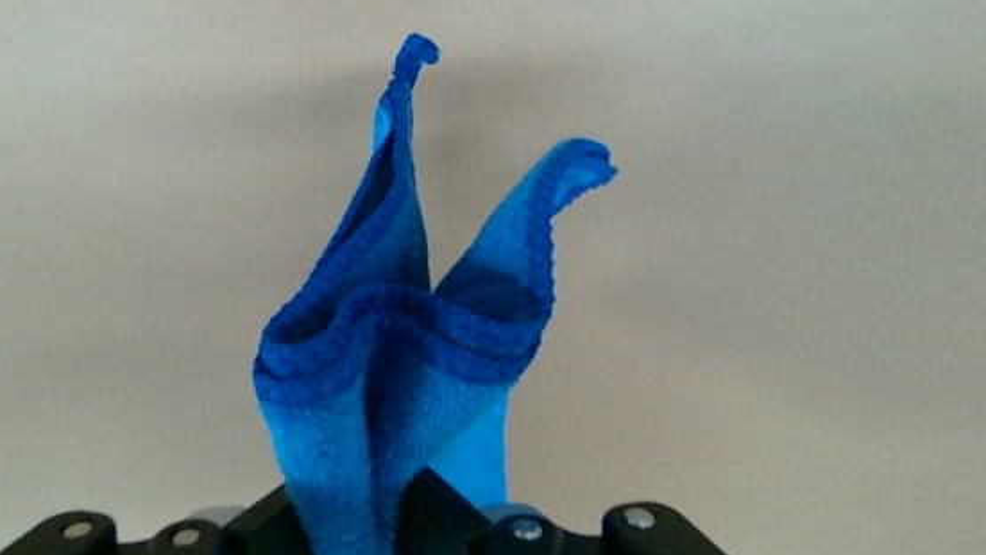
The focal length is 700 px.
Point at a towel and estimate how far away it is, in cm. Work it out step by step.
Position in the image: (387, 375)
Edge pixels: (291, 300), (509, 394)
Size in the image = √((509 - 291)² + (394 - 300)²) = 237 px
Physical size ≈ 4.2 cm
Distance = focal length × physical size / size in the image = 700 × 4.2 / 237 = 12.4 cm
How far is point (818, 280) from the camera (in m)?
0.354
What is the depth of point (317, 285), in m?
0.125
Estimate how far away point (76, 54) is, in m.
0.422
